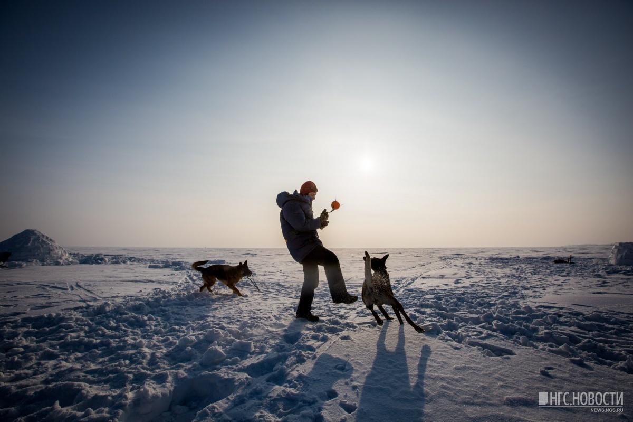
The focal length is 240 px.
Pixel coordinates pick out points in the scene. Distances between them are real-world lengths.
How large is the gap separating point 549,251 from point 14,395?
49.6 m

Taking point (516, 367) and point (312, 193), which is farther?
point (312, 193)

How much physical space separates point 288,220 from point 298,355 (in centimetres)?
199

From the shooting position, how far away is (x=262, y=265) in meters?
16.6

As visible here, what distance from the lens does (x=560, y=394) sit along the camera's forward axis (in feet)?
6.84

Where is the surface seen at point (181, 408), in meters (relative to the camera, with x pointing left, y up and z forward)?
(1.18, -1.72, 2.14)

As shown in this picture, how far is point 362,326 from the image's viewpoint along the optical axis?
379 centimetres

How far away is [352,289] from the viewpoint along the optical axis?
24.7 feet

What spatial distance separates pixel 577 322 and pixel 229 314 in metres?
5.81

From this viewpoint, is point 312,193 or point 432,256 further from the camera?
point 432,256

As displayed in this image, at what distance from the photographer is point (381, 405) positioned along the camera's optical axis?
1.95 metres

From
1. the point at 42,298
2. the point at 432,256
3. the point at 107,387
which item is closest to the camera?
the point at 107,387

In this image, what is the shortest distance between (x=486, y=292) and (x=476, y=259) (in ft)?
58.5

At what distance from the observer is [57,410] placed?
192cm

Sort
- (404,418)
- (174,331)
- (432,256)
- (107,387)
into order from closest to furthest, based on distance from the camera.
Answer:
(404,418) → (107,387) → (174,331) → (432,256)

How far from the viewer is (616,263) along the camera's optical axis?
13250 millimetres

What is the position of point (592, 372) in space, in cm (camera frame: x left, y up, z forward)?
(-274, -160, 243)

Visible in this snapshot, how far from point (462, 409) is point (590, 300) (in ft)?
19.9

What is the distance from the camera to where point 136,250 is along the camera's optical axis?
164 feet

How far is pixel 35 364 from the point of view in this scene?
8.86ft

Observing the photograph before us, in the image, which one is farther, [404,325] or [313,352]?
[404,325]

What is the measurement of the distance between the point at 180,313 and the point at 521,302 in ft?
22.9

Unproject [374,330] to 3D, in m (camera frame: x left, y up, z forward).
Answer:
(-0.84, -1.75, 3.58)
